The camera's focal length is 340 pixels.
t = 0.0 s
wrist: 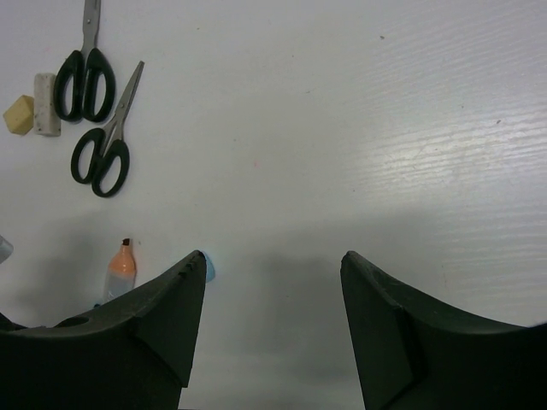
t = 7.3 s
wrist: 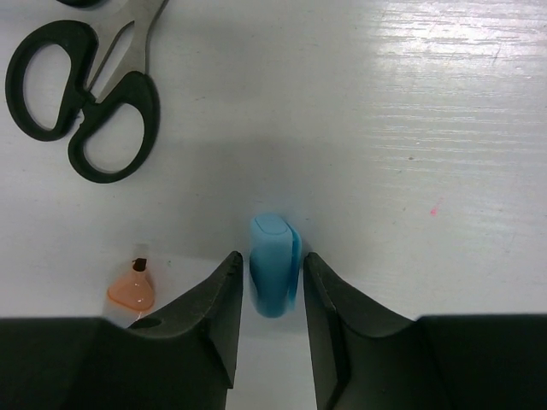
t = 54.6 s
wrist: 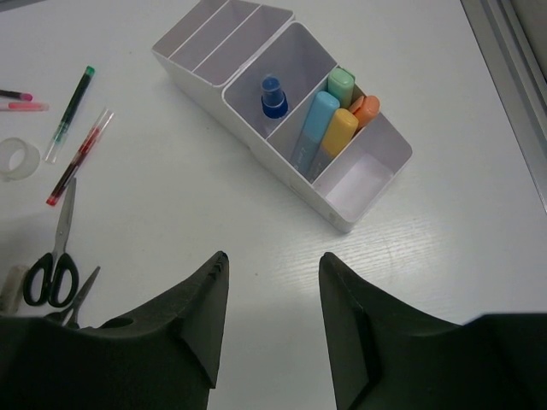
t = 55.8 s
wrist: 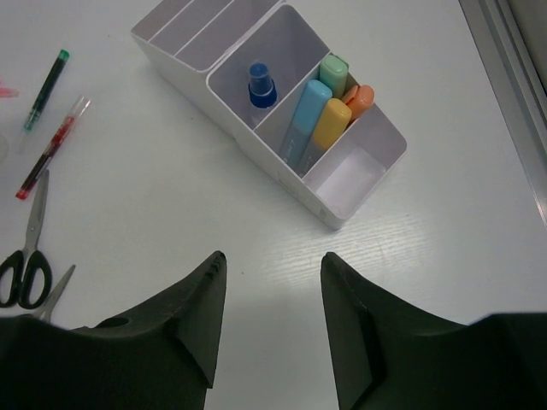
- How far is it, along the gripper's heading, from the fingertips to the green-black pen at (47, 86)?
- 0.304 m
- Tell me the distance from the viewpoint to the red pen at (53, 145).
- 0.392 m
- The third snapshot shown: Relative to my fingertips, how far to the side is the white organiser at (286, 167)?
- Right by 0.011 m
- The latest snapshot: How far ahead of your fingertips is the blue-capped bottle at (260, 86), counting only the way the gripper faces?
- 0.162 m
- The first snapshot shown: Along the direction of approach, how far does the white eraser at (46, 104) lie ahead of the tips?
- 0.183 m
